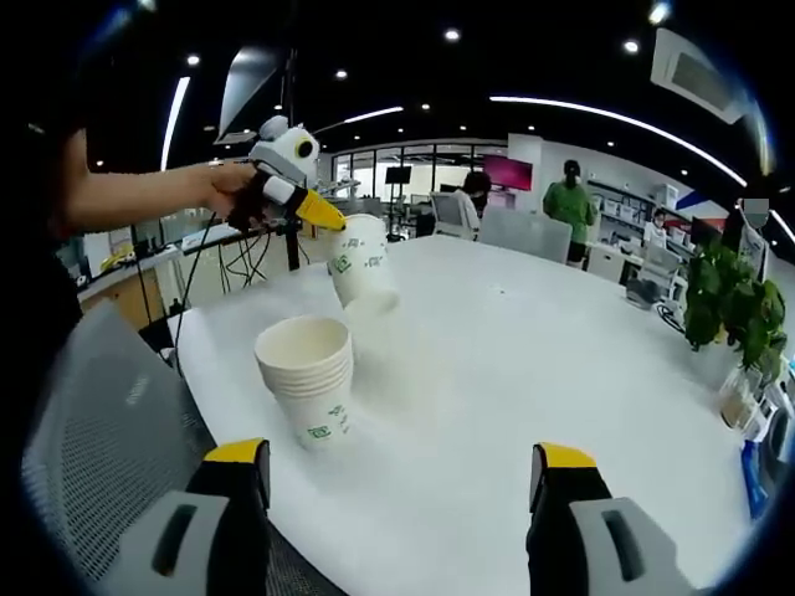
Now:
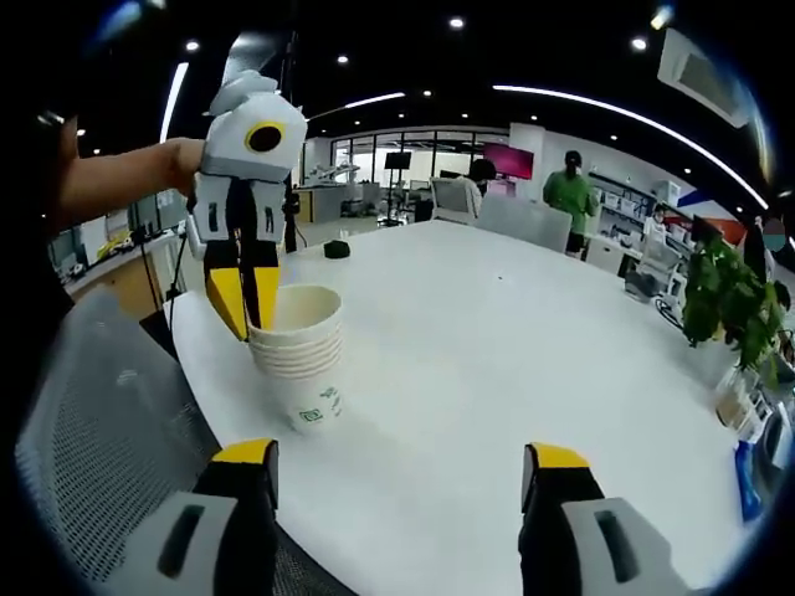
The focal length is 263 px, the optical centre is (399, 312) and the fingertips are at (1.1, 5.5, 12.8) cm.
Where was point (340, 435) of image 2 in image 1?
[349, 450]
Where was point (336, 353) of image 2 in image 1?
[343, 372]
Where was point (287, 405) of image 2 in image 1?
[296, 423]
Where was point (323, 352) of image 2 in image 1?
[331, 371]
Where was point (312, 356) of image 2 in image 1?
[320, 376]
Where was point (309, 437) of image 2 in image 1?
[318, 453]
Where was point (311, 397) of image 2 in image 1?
[319, 415]
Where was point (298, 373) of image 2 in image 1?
[306, 391]
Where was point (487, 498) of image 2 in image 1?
[492, 504]
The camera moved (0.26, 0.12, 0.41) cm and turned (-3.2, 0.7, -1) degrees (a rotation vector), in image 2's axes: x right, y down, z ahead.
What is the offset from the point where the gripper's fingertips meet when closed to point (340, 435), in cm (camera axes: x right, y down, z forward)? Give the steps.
Same point in image 1: (349, 450)
Lens distortion: too large to triangulate
Depth ≈ 21.3 cm
Right of the camera ≈ -5.2 cm
Down from the camera ≈ 11.0 cm
Offset = (right, down, depth) - fingertips = (-5.2, 11.0, 21.3) - (1.1, 5.5, 12.8) = (-6.3, 5.5, 8.5) cm
Between the fingers? no
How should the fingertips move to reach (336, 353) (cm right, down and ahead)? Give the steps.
Same point in image 1: (343, 372)
Lens distortion: small
Without the rotation = (343, 372) rotated by (3.2, -0.7, 1) degrees = (339, 356)
Parallax in x = 339 - 336 = 3 px, too small to triangulate
Depth ≈ 18.4 cm
Right of the camera = (x - centre x) · depth / focal length = (336 - 399) · 18.4 / 263 = -4.4 cm
Down from the camera = (y - centre y) · depth / focal length = (353 - 312) · 18.4 / 263 = 2.9 cm
Offset = (right, down, depth) - fingertips = (-4.4, 2.9, 18.4) - (1.1, 5.5, 12.8) = (-5.5, -2.6, 5.6) cm
Between the fingers? no
